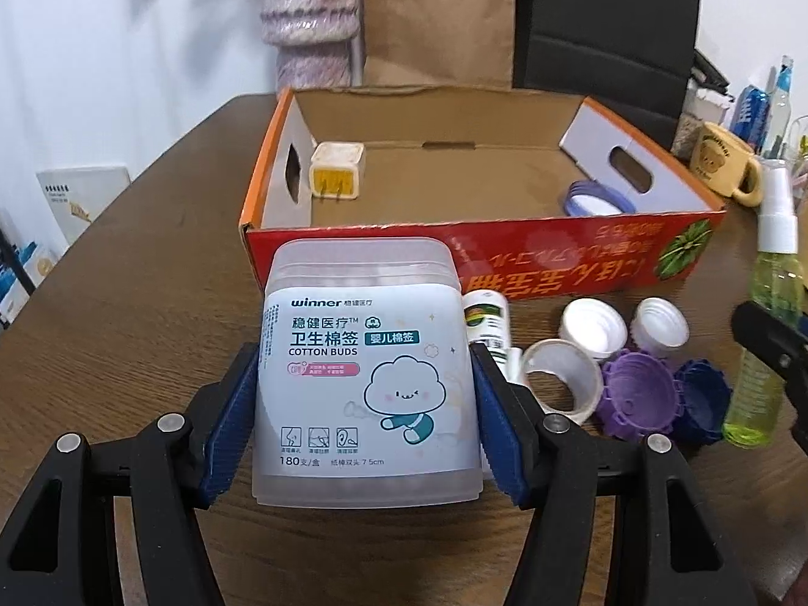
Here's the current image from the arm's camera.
Of the two ends of the x-interval covering the purple-rimmed lid and the yellow-white plug, which, left or right, is set by the yellow-white plug?
left

After mirroring the image horizontally, which of the two has the smaller x coordinate, the yellow-white plug or the purple-rimmed lid?
the purple-rimmed lid

